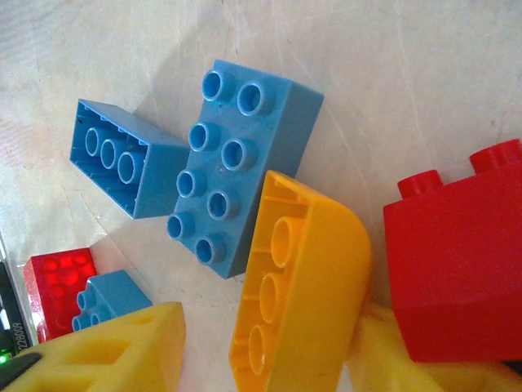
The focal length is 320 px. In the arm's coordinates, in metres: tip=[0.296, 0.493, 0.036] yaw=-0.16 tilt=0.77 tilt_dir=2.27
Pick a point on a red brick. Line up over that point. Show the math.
Red brick: pixel (456, 270)
Going straight down, the gripper lands at: (262, 318)
Offset right in the image ≈ 0.049 m
Offset up in the image ≈ 0.021 m
Image right, in the arm's axes = (cos(yaw), sin(yaw)) = (cos(-0.16), sin(-0.16)) = (0.987, -0.159)
Image up, in the arm's axes = (-sin(yaw), cos(yaw)) = (0.159, 0.987)
Move = offset right * image right + offset up * image up = 0.049 * (0.987, -0.159) + 0.021 * (0.159, 0.987) = (0.052, 0.013) m
Goal = tip + move = (0.296, 0.493) + (0.052, 0.013) = (0.348, 0.506) m
Distance to move = sqrt(0.052^2 + 0.013^2) = 0.054 m
Lined up before moving (within 0.02 m)? 0.054 >= 0.02, so no
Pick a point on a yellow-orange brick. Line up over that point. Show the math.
Yellow-orange brick: pixel (302, 295)
Going straight down, the gripper lands at: (262, 318)
Offset right in the image ≈ 0.019 m
Offset up in the image ≈ 0.012 m
Image right, in the arm's axes = (cos(yaw), sin(yaw)) = (cos(-0.16), sin(-0.16)) = (0.987, -0.159)
Image up, in the arm's axes = (-sin(yaw), cos(yaw)) = (0.159, 0.987)
Move = offset right * image right + offset up * image up = 0.019 * (0.987, -0.159) + 0.012 * (0.159, 0.987) = (0.021, 0.009) m
Goal = tip + move = (0.296, 0.493) + (0.021, 0.009) = (0.317, 0.502) m
Distance to move = sqrt(0.021^2 + 0.009^2) = 0.023 m
Lined up before moving (within 0.02 m)? 0.023 >= 0.02, so no
